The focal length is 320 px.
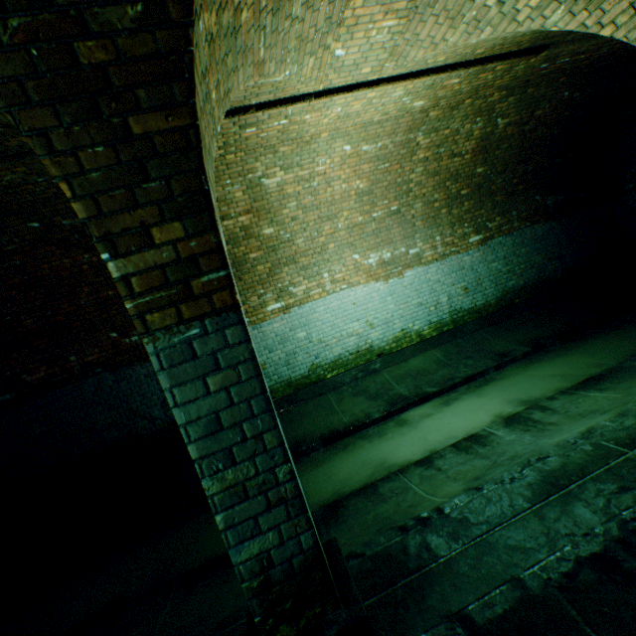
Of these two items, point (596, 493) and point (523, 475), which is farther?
point (523, 475)

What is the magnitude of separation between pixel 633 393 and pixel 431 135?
5.23 meters

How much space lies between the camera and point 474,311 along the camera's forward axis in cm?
754

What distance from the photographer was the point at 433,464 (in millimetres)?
3549

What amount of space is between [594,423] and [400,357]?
14.1 feet

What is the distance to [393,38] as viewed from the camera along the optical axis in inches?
144

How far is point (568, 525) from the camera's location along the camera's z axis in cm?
193

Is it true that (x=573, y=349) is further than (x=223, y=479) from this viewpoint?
Yes

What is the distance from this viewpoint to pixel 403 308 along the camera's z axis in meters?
7.17

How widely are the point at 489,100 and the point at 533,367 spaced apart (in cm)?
494

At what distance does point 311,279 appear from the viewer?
6711 millimetres

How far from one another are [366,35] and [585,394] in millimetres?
4886

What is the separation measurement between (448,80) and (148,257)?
5320mm

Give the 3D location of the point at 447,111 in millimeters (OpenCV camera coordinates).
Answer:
(2348, -3734, 5758)

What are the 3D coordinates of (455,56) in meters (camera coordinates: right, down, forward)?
(1.86, -3.54, 4.30)

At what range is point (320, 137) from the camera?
5180mm

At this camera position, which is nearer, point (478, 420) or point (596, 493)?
point (596, 493)

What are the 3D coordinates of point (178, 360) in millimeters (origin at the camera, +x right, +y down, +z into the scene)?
(-662, 200, 1508)

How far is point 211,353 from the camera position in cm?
154

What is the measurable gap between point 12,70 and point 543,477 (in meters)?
3.76

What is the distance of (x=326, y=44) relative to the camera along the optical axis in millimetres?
3375

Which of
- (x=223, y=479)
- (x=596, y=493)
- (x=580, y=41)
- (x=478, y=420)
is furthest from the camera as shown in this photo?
(x=580, y=41)

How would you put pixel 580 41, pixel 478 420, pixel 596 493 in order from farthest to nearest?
pixel 580 41 → pixel 478 420 → pixel 596 493
